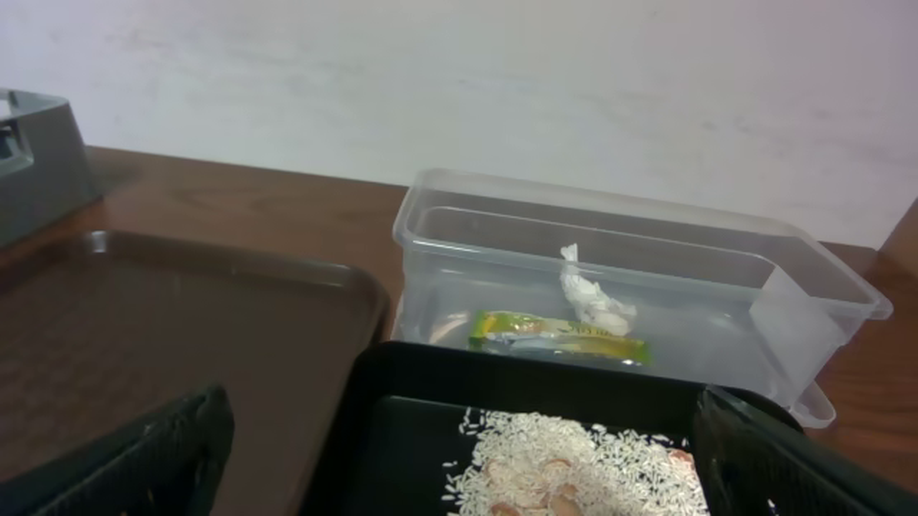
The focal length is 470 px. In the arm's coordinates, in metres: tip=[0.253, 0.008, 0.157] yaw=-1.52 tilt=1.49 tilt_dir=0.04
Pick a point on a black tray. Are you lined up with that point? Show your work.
Black tray: at (416, 381)
Where the gripper would land if lowered vertically: below the picture
Error right in the picture ~ -0.015 m
Error up in the picture ~ 0.162 m
Picture right, in the arm's axes = (cos(yaw), sin(yaw)) = (cos(-1.52), sin(-1.52)) = (0.051, -0.999)
Picture up, in the arm's axes = (-sin(yaw), cos(yaw)) = (0.999, 0.051)
Move = error right * picture right + error up * picture up = -0.015 * (0.051, -0.999) + 0.162 * (0.999, 0.051) = (0.161, 0.023) m
Goal = tip + move = (0.253, 0.008) + (0.161, 0.023) = (0.414, 0.031) m
Length of the move = sqrt(0.161**2 + 0.023**2) = 0.163 m
Lined up (within 0.02 m)? 0.163 >= 0.02, so no
